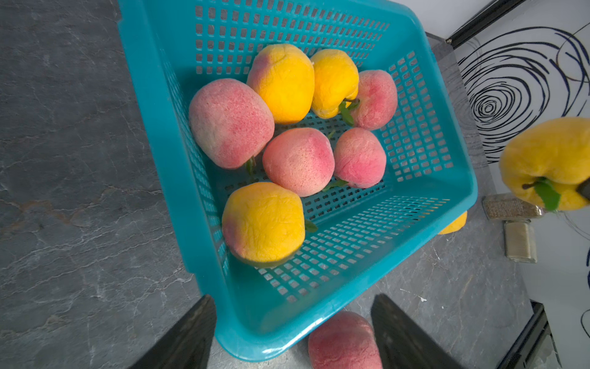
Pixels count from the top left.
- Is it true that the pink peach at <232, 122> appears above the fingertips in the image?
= yes
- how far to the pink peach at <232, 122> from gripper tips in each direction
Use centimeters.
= 4.8 left, 5.7 up and 10.5 forward
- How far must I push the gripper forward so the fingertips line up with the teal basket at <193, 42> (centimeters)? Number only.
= 16.2
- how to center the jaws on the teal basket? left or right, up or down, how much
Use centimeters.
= 9.1 left and 11.2 up
